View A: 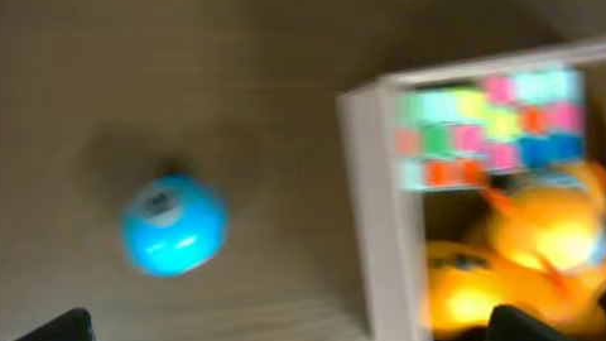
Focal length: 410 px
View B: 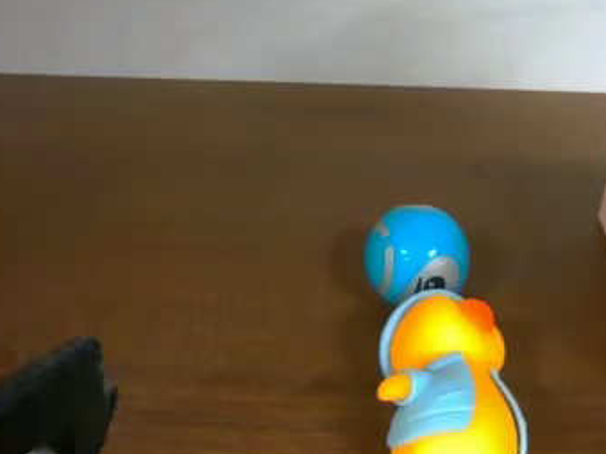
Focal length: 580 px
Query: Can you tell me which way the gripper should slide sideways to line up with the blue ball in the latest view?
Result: right
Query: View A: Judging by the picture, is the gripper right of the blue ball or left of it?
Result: right
